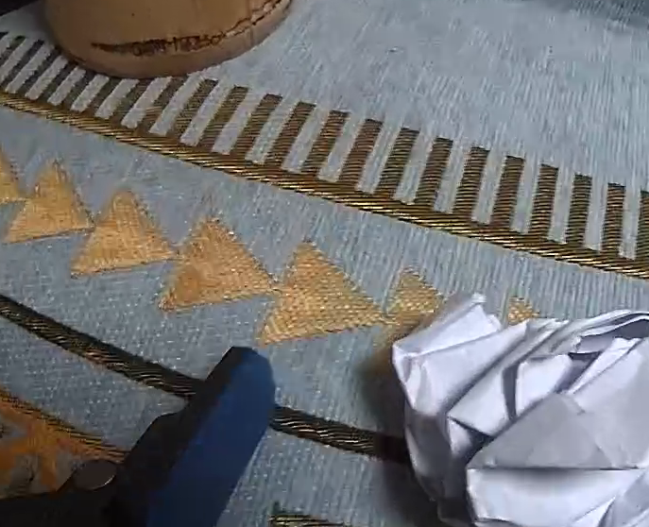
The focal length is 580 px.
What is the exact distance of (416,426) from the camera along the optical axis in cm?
10.2

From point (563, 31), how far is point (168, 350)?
6.44 inches

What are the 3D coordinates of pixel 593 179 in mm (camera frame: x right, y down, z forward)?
(76, -23, 152)

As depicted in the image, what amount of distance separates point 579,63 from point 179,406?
161mm

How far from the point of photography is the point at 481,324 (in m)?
0.104

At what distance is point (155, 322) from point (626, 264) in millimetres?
121

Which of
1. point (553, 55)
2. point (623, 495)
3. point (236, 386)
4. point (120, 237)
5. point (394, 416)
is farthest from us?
point (553, 55)

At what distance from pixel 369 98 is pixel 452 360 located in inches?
3.65

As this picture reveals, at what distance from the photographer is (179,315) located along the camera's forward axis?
0.442ft

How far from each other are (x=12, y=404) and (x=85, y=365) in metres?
0.023

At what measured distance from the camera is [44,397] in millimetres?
125

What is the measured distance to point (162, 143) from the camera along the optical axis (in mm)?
158

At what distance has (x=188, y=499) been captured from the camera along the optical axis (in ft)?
0.279

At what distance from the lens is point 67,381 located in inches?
5.01

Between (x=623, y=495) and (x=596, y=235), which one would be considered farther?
(x=596, y=235)

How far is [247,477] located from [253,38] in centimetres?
12.6

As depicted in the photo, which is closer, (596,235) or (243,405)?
(243,405)

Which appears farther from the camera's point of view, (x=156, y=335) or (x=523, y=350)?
(x=156, y=335)

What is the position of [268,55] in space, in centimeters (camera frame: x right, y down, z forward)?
(-2.0, -6.4, 17.4)

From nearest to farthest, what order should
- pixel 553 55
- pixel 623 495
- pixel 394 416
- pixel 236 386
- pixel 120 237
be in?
1. pixel 623 495
2. pixel 236 386
3. pixel 394 416
4. pixel 120 237
5. pixel 553 55

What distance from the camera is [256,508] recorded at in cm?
11.5

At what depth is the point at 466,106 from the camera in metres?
0.164

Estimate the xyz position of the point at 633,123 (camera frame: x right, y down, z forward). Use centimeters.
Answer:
(9.7, -4.4, 16.2)
